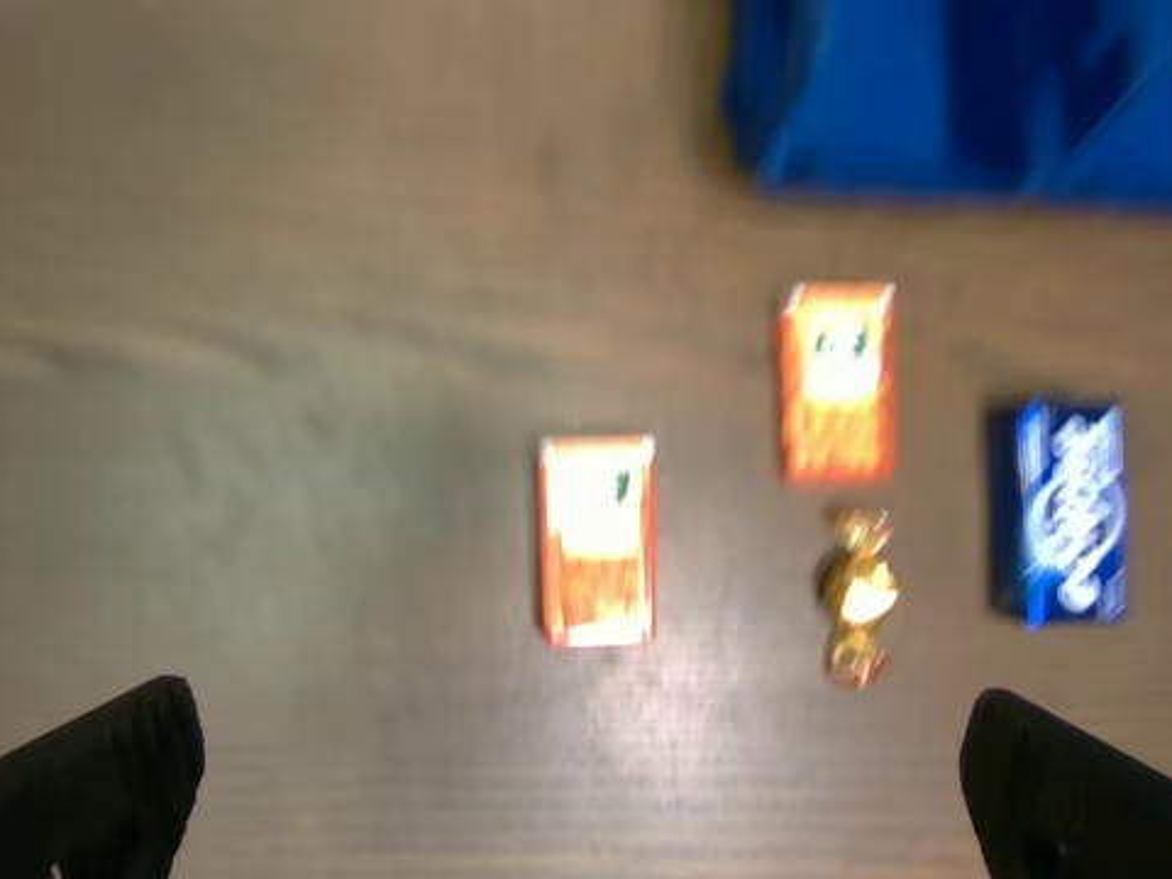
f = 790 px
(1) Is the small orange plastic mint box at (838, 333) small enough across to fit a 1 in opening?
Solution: No
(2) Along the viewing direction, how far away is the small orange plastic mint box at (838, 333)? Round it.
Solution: Somewhere near 11 in.
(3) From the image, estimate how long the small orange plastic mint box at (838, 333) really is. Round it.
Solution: Around 3 in, longest side.
